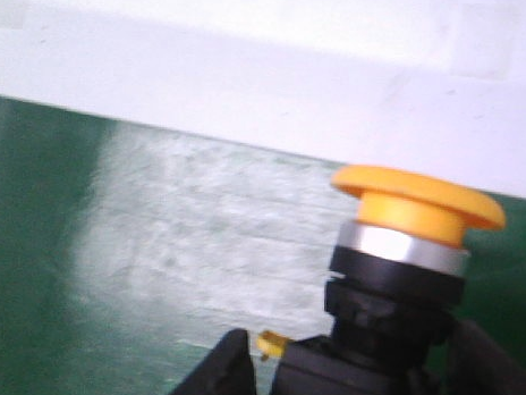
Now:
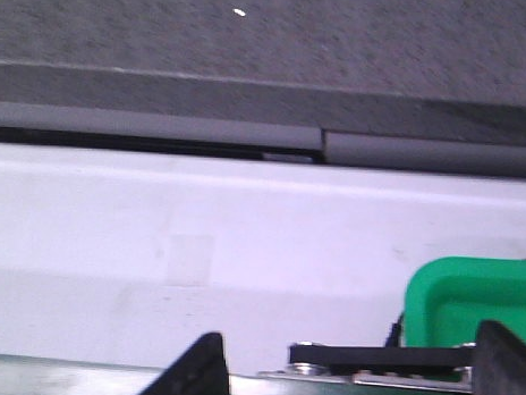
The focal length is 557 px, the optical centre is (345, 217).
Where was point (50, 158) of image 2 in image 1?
out of view
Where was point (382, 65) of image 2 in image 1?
out of view
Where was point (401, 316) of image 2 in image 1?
out of view
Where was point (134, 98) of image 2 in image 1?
out of view
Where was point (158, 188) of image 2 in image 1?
out of view
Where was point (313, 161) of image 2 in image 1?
out of view
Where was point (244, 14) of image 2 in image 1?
out of view
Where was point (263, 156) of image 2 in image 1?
out of view
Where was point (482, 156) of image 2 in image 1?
out of view
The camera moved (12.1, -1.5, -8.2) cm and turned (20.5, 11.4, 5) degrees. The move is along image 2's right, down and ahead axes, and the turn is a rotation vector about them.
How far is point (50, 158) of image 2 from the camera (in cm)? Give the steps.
In image 1: out of view, so can't triangulate
Estimated depth ≈ 43.7 cm
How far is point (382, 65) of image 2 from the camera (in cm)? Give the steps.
In image 1: out of view, so can't triangulate
Estimated depth ≈ 37.5 cm
